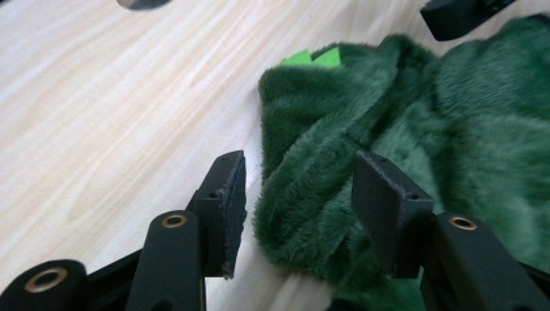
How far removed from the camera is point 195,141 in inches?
6.39

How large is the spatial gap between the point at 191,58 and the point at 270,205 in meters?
0.124

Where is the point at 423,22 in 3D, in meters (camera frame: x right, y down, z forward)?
(0.113, -0.101, 0.213)

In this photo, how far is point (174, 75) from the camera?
7.29 inches

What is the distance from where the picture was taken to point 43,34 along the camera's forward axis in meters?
0.203

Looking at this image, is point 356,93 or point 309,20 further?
point 309,20

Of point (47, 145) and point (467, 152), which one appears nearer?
point (467, 152)

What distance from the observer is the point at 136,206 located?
144mm

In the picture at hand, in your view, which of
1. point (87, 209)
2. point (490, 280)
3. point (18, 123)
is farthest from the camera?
point (18, 123)

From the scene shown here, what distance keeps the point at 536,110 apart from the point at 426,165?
0.151 ft

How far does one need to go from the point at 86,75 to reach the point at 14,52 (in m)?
0.059

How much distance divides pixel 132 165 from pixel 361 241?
0.125m

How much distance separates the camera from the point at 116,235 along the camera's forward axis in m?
0.137

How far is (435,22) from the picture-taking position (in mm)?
136

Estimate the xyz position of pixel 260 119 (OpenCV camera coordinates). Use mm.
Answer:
(-9, -22, 170)

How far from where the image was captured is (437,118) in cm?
12.4

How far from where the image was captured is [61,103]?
0.174 m

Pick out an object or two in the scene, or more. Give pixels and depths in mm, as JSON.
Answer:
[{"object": "garment", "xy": [402, 130], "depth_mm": 128}]
